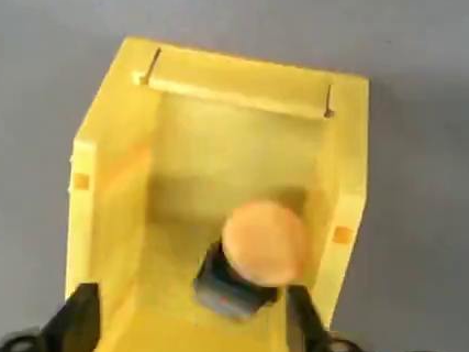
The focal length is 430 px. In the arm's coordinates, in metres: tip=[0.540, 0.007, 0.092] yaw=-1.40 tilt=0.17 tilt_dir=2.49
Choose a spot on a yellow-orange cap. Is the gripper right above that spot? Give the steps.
Yellow-orange cap: pixel (258, 249)
Spot straight below the gripper: (223, 215)
Offset right in the picture ≈ 0.021 m
Offset up in the picture ≈ -0.001 m
Picture right, in the arm's axes = (cos(yaw), sin(yaw)) = (cos(-1.40), sin(-1.40)) = (0.170, -0.985)
Picture up, in the arm's axes = (-sin(yaw), cos(yaw)) = (0.985, 0.170)
Move = offset right × picture right + offset up × picture up = 0.021 × (0.170, -0.985) + (-0.001) × (0.985, 0.170) = (0.003, -0.021) m
Goal = tip + move = (0.540, 0.007) + (0.003, -0.021) = (0.543, -0.014) m
Distance to move = √(0.003² + (-0.021)²) = 0.021 m
Lined up (within 0.02 m)? 0.021 ≥ 0.02, so no
